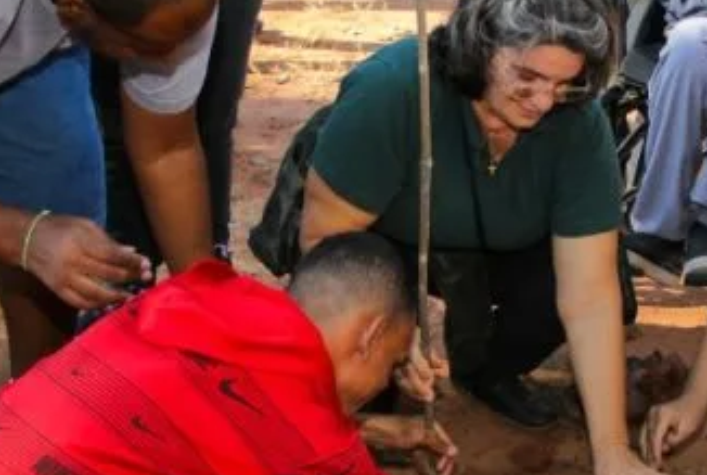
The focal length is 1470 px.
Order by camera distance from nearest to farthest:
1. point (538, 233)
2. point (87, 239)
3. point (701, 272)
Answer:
1. point (87, 239)
2. point (538, 233)
3. point (701, 272)

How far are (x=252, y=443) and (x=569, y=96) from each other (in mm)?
987

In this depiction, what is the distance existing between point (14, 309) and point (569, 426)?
1.27m

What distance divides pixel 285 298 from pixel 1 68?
34.3 inches

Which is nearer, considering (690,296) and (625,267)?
(625,267)

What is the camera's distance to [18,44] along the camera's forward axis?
2610mm

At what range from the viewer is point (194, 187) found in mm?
2938

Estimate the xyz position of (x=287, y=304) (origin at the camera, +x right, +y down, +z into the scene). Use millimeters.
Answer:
(-90, 93, 2063)

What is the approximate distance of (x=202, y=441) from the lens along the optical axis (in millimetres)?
1993

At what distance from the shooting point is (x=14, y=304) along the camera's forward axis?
10.1 ft

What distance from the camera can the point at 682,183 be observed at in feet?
13.3

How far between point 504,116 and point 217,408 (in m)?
0.95

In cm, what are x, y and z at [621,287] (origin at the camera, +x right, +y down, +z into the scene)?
(61, 11, 332)

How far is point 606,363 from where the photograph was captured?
2.87 m

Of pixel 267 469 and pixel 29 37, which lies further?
pixel 29 37

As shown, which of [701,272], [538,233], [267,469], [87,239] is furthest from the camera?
[701,272]

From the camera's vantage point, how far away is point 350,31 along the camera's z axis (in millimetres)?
7383

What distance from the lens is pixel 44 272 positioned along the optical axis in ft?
8.17

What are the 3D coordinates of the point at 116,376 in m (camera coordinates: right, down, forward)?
(-0.31, 0.19, 2.01)

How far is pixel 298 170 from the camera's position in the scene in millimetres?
3045

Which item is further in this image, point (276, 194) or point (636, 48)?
point (636, 48)

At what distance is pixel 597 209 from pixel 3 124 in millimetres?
1147

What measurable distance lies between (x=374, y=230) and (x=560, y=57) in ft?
2.18
